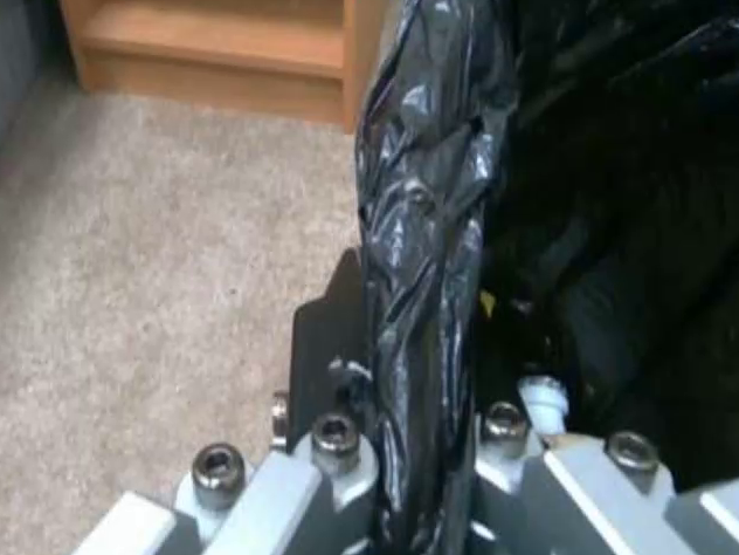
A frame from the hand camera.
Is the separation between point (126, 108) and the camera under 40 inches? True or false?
True
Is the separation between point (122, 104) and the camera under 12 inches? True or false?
False
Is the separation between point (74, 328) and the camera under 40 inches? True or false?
True
